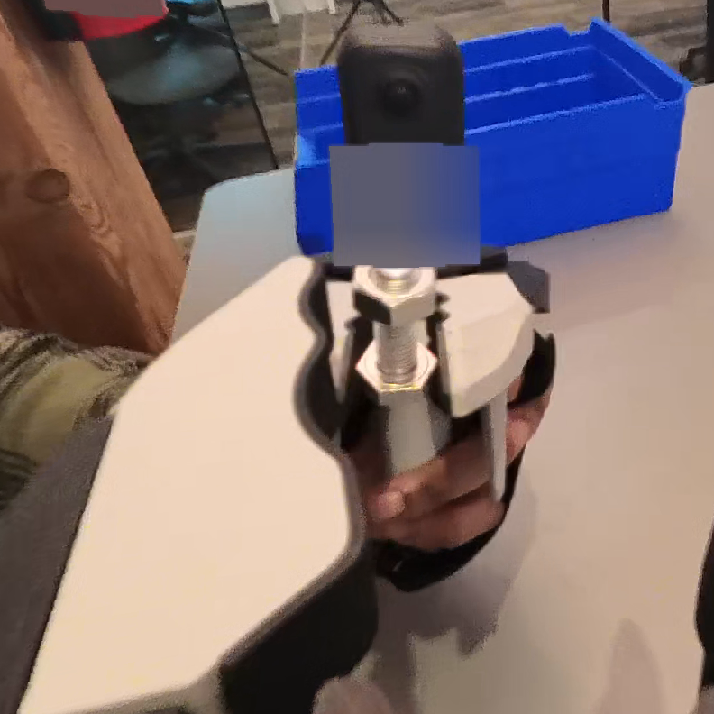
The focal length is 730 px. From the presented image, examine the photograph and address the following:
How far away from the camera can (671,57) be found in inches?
111.28

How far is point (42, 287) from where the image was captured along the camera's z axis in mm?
838

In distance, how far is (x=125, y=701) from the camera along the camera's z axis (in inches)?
2.67

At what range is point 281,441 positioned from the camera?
3.54 inches

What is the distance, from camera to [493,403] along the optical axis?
18.7 centimetres

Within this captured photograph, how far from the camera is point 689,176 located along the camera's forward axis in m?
0.56

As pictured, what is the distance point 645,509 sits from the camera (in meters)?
0.33

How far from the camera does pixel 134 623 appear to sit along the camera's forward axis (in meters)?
0.07
